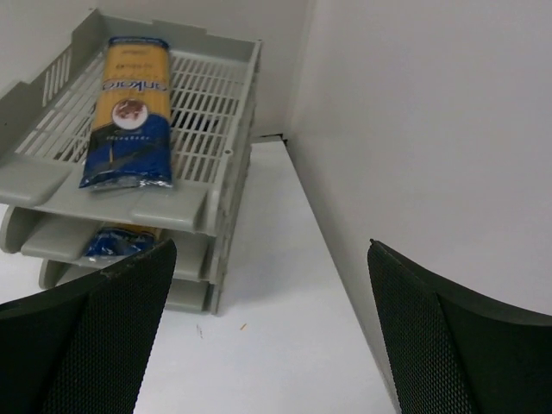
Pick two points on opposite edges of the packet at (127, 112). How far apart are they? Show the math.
Physical span: about 7.8 cm
Endpoints: (96, 112), (169, 112)
Apparent span = 169 - 96 = 73 px
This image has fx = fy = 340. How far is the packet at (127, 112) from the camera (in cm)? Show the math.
Depth = focal length * physical span / apparent span = 340 * 7.8 / 73 = 36.3 cm
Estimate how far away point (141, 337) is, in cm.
11.5
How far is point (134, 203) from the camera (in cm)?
31.9
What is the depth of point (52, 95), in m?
0.402
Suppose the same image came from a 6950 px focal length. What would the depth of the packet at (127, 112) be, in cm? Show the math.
Depth = focal length * physical span / apparent span = 6950 * 7.8 / 73 = 742.6 cm
